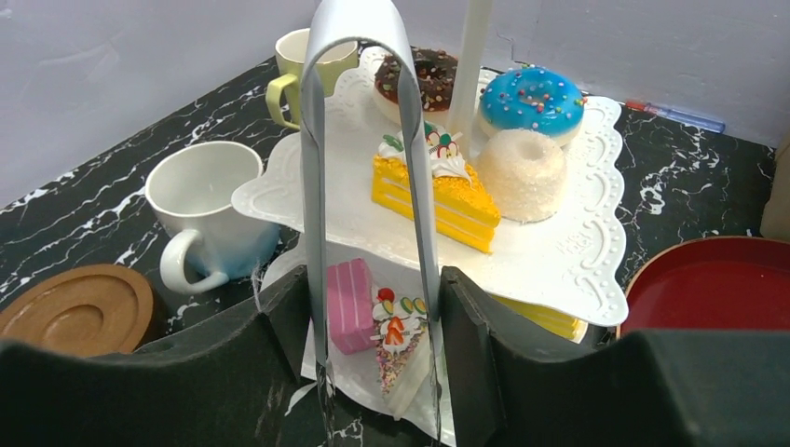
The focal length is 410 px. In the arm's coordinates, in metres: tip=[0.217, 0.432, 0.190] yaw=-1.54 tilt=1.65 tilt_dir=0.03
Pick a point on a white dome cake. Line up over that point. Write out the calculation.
White dome cake: at (522, 165)
Going straight down, the gripper lands at: (387, 420)
Error right in the picture: about 0.075 m
Error up in the picture: about 0.079 m
Picture right, in the arm's axes = (cos(yaw), sin(yaw)) = (cos(-1.54), sin(-1.54)) = (0.031, -1.000)
Picture up, in the arm's axes = (-sin(yaw), cos(yaw)) = (1.000, 0.031)
Move = error right * picture right + error up * picture up = 0.075 * (0.031, -1.000) + 0.079 * (1.000, 0.031) = (0.081, -0.073) m
Goal = tip + move = (0.217, 0.432) + (0.081, -0.073) = (0.298, 0.359) m
Length of the move = sqrt(0.081^2 + (-0.073)^2) = 0.109 m
Lined up already (within 0.02 m)? 0.109 >= 0.02, so no
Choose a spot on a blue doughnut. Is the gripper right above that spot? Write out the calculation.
Blue doughnut: at (530, 100)
Going straight down, the gripper lands at: (387, 420)
Error right in the picture: about 0.095 m
Error up in the picture: about 0.142 m
Picture right, in the arm's axes = (cos(yaw), sin(yaw)) = (cos(-1.54), sin(-1.54)) = (0.031, -1.000)
Picture up, in the arm's axes = (-sin(yaw), cos(yaw)) = (1.000, 0.031)
Move = error right * picture right + error up * picture up = 0.095 * (0.031, -1.000) + 0.142 * (1.000, 0.031) = (0.145, -0.091) m
Goal = tip + move = (0.217, 0.432) + (0.145, -0.091) = (0.362, 0.341) m
Length of the move = sqrt(0.145^2 + (-0.091)^2) = 0.171 m
Lined up (within 0.02 m)? 0.171 >= 0.02, so no
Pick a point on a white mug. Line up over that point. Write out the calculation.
White mug: at (223, 241)
Going straight down, the gripper lands at: (387, 420)
Error right in the picture: about -0.122 m
Error up in the picture: about 0.116 m
Picture right, in the arm's axes = (cos(yaw), sin(yaw)) = (cos(-1.54), sin(-1.54)) = (0.031, -1.000)
Picture up, in the arm's axes = (-sin(yaw), cos(yaw)) = (1.000, 0.031)
Move = error right * picture right + error up * picture up = -0.122 * (0.031, -1.000) + 0.116 * (1.000, 0.031) = (0.112, 0.126) m
Goal = tip + move = (0.217, 0.432) + (0.112, 0.126) = (0.329, 0.558) m
Length of the move = sqrt(0.112^2 + 0.126^2) = 0.169 m
Lined up already (within 0.02 m)? 0.169 >= 0.02, so no
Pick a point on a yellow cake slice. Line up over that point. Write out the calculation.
Yellow cake slice: at (468, 211)
Going straight down, the gripper lands at: (387, 420)
Error right in the picture: about 0.044 m
Error up in the picture: about 0.050 m
Picture right, in the arm's axes = (cos(yaw), sin(yaw)) = (cos(-1.54), sin(-1.54)) = (0.031, -1.000)
Picture up, in the arm's axes = (-sin(yaw), cos(yaw)) = (1.000, 0.031)
Move = error right * picture right + error up * picture up = 0.044 * (0.031, -1.000) + 0.050 * (1.000, 0.031) = (0.051, -0.042) m
Goal = tip + move = (0.217, 0.432) + (0.051, -0.042) = (0.268, 0.390) m
Length of the move = sqrt(0.051^2 + (-0.042)^2) = 0.066 m
Lined up already (within 0.02 m)? 0.066 >= 0.02, so no
